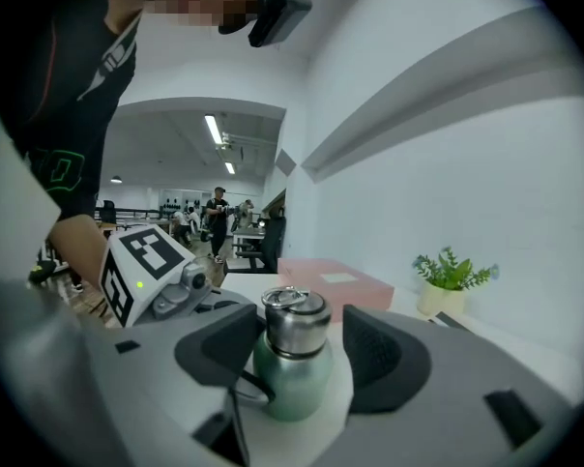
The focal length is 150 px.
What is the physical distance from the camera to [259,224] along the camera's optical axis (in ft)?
8.43

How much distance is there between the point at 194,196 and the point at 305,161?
15.422 ft

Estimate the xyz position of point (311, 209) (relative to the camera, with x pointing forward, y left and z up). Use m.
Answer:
(1.282, -0.177, 0.216)

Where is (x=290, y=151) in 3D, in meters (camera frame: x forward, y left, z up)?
(1.218, 0.018, 0.743)

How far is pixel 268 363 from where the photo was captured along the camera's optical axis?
0.09 metres

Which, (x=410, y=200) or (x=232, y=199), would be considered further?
(x=232, y=199)

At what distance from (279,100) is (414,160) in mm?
1508

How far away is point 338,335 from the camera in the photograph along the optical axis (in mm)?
231

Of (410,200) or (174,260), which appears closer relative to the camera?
(174,260)

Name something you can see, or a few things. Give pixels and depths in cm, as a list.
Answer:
- steel lid (296, 320): 8.5 cm

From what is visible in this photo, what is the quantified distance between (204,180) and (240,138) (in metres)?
2.28

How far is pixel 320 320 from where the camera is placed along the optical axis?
0.286 feet

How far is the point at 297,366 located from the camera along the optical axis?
0.08m

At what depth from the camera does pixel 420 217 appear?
0.39 metres

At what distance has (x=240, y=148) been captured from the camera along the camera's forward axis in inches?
142.13

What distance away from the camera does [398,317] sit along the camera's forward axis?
0.06 meters

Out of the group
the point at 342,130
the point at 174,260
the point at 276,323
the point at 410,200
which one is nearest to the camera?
the point at 276,323

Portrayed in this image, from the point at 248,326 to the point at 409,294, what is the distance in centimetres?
51.8
